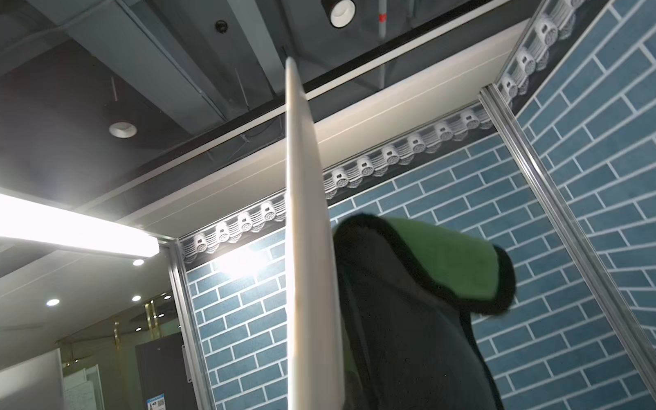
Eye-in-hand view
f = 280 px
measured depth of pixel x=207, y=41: 77.9 inches
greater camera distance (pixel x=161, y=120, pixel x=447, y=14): pixel x=161, y=120
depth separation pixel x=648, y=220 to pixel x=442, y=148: 10.1 inches
